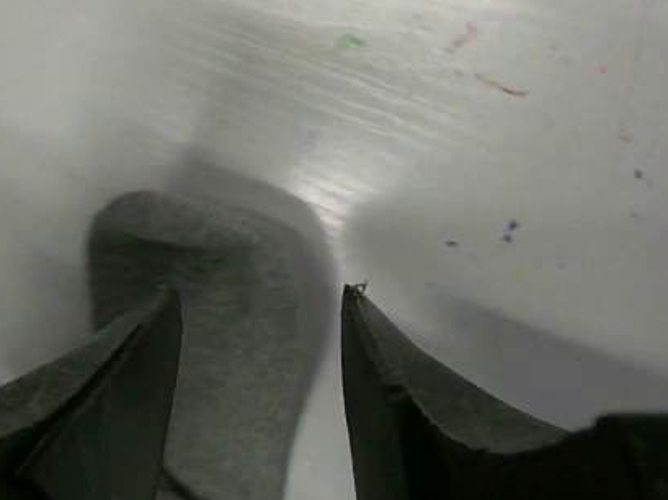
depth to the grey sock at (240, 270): 199 millimeters
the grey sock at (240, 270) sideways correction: left by 7 millimeters
